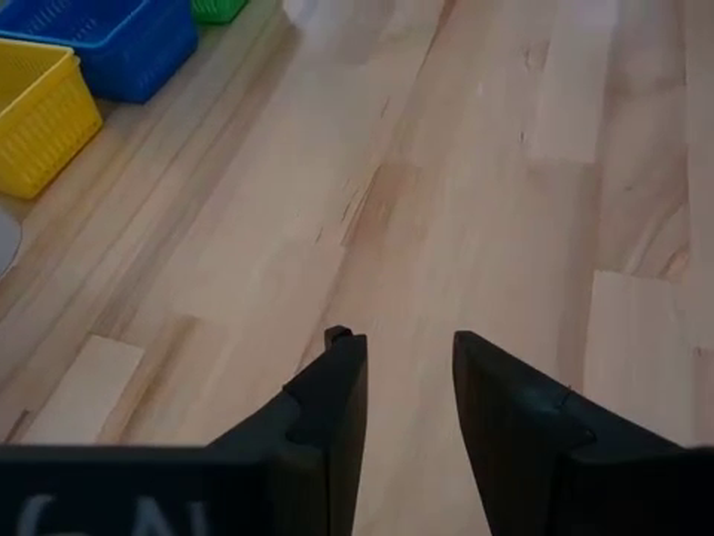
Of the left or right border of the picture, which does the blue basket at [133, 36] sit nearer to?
left
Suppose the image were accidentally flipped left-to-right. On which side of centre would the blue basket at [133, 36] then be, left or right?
right
